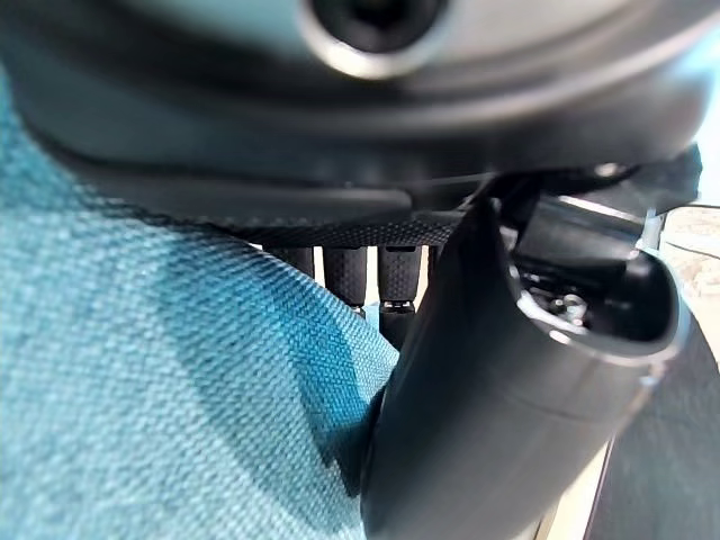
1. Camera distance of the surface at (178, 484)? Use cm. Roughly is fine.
~6 cm
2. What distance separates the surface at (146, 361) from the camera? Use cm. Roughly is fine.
~6 cm
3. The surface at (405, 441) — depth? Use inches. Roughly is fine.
~3 in
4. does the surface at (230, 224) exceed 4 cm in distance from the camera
Yes
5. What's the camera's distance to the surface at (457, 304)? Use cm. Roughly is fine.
~6 cm
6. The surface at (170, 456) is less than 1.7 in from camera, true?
No
